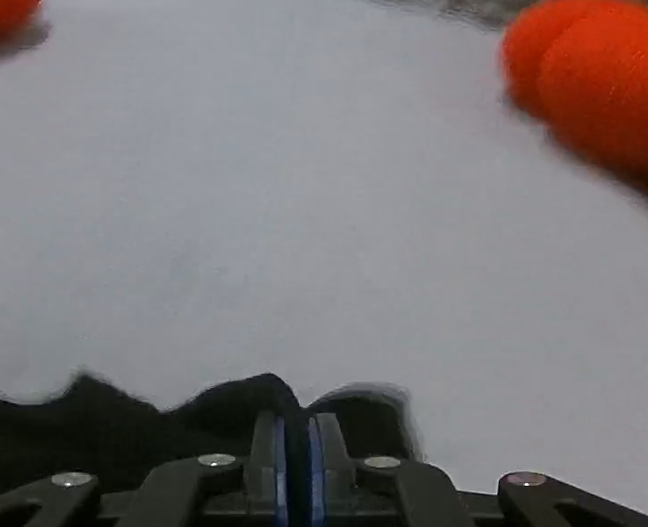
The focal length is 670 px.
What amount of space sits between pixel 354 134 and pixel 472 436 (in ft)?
0.892

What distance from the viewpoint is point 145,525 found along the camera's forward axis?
75 mm

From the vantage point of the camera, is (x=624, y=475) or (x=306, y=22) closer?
(x=624, y=475)

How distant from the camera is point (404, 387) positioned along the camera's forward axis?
270mm

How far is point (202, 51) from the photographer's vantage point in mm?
567

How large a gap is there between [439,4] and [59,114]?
61.8cm

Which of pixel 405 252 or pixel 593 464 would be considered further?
pixel 405 252

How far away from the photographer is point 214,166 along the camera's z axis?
1.299 feet

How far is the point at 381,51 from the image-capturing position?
0.654 metres

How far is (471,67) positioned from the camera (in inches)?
26.49

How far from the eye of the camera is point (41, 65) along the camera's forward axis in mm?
495

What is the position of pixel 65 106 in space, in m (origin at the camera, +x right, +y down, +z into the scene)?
(-0.180, -0.110, 0.434)

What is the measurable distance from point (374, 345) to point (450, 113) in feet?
1.003

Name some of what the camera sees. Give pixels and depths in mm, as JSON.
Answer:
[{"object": "grey bed", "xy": [197, 153], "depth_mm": 407}]

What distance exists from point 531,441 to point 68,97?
1.254 ft

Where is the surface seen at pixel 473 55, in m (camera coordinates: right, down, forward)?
(0.170, -0.234, 0.718)

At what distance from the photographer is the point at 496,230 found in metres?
0.389

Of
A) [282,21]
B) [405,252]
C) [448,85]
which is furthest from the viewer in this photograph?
[282,21]
